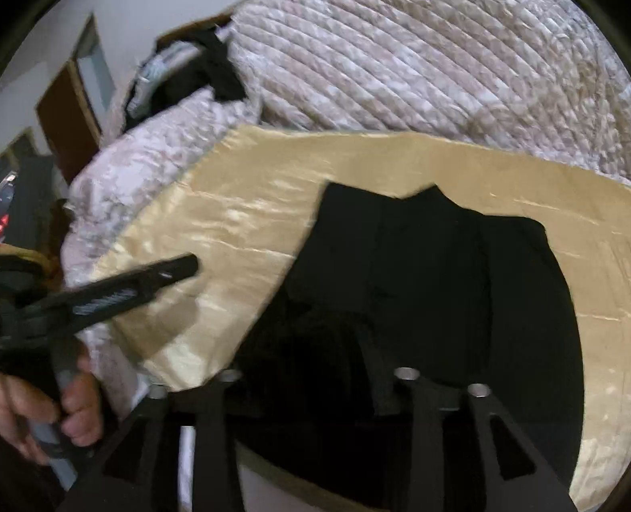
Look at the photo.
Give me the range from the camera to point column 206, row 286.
21.0 centimeters
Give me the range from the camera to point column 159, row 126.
36.5 centimeters
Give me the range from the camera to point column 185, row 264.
16.5 centimeters
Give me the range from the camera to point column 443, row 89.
32.3 centimeters
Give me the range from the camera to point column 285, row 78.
43.7 centimeters
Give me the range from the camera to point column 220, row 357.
15.2 centimeters
